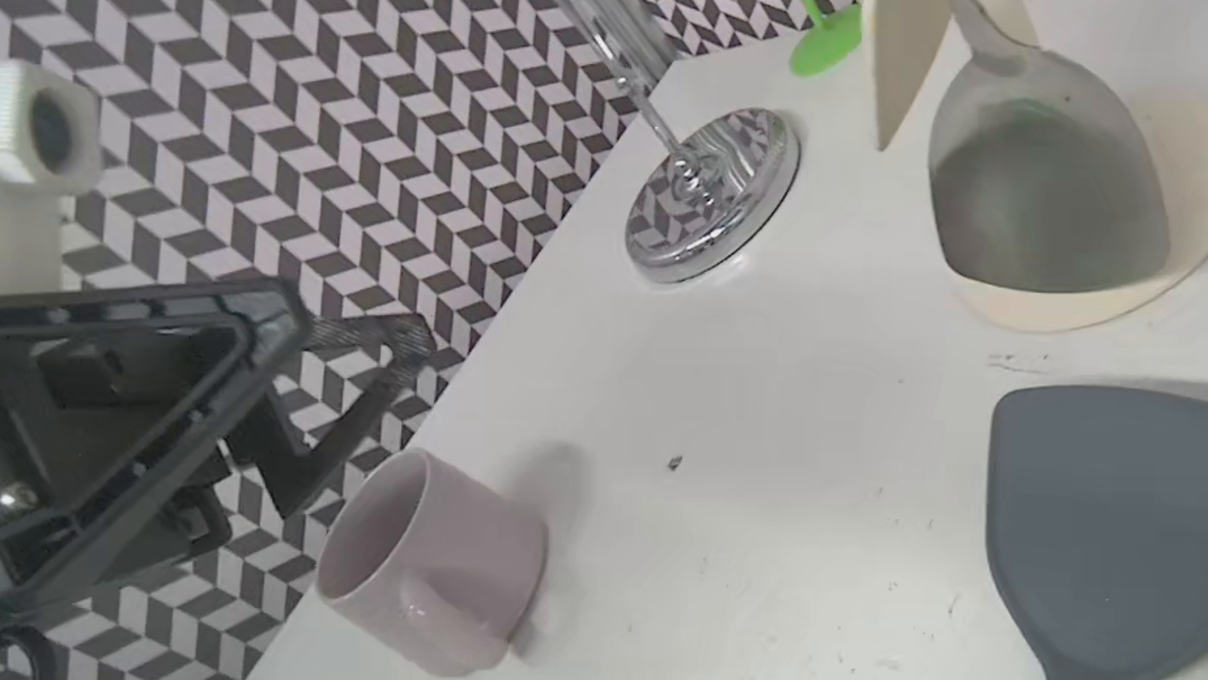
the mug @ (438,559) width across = 12.6 cm
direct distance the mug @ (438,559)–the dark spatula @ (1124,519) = 32.5 cm
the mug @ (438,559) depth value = 45.5 cm
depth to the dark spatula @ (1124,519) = 28.7 cm
